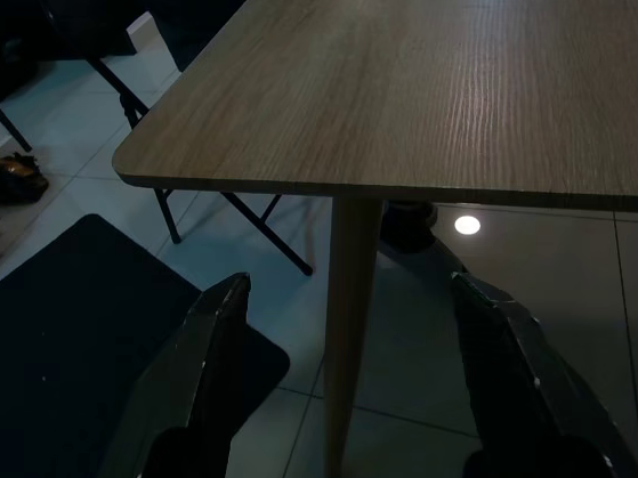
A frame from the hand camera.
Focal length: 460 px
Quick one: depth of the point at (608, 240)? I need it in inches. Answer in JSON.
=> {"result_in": 39.0}
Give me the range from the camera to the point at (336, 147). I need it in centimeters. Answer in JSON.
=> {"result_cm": 26.6}
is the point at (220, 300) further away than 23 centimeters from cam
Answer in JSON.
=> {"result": false}
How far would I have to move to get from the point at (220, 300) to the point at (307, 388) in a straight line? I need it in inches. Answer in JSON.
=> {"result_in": 34.4}
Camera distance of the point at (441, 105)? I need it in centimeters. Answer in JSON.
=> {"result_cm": 27.4}
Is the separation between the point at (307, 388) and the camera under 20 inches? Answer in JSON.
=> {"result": false}
